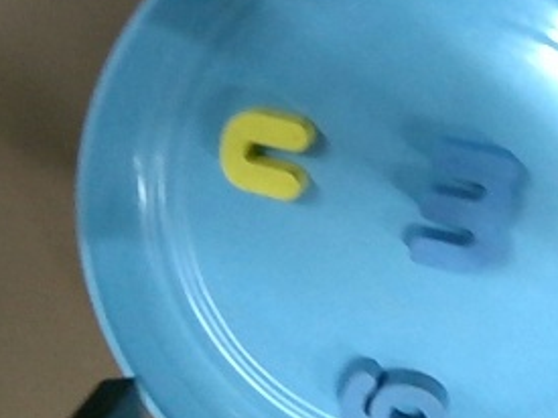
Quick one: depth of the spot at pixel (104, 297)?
approx. 23.5 cm
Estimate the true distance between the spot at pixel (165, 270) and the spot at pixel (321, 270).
approx. 4.5 cm
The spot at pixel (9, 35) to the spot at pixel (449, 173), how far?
approx. 13.1 cm
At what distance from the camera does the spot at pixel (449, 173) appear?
approx. 21.0 cm
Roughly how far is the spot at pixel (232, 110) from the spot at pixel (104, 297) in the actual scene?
approx. 6.3 cm
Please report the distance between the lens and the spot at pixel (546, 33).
approx. 19.4 cm
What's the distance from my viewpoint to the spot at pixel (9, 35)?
approx. 23.6 cm
